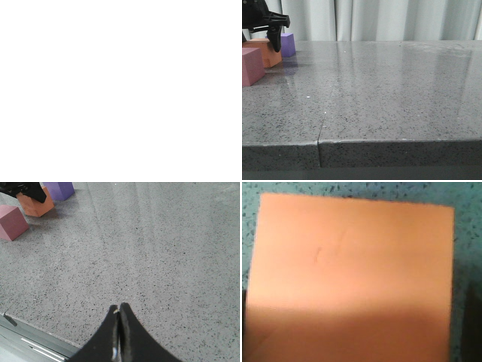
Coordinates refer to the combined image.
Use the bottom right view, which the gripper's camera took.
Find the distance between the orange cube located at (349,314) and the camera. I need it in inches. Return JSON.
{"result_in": 4.3}
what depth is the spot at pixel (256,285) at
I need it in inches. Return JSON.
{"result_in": 4.4}
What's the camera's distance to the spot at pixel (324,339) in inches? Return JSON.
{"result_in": 4.3}
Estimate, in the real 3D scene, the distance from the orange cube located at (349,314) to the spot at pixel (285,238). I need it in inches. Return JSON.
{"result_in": 1.2}
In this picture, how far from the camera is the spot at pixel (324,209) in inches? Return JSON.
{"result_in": 4.5}
